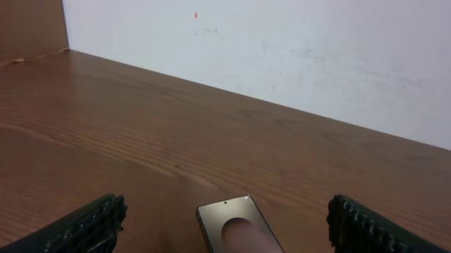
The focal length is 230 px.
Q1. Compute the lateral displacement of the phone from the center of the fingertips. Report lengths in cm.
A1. 1.1 cm to the right

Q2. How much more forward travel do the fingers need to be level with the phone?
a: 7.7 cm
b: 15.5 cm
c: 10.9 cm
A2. c

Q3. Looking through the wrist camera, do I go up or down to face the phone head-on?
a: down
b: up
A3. a

